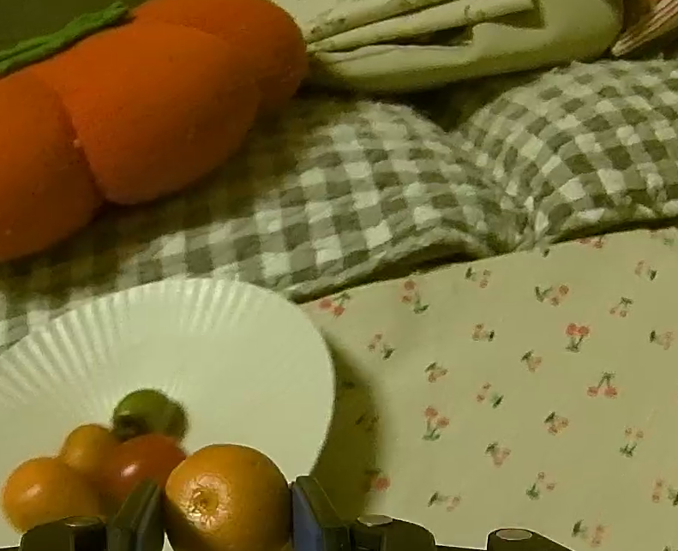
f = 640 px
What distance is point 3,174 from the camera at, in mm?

approximately 336 mm

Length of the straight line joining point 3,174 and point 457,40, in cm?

approximately 36.4 cm

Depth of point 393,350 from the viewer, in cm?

approximately 32.9 cm

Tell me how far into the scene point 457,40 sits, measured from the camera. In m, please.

approximately 0.504 m

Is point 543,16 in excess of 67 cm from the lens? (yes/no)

no

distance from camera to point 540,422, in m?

approximately 0.275 m

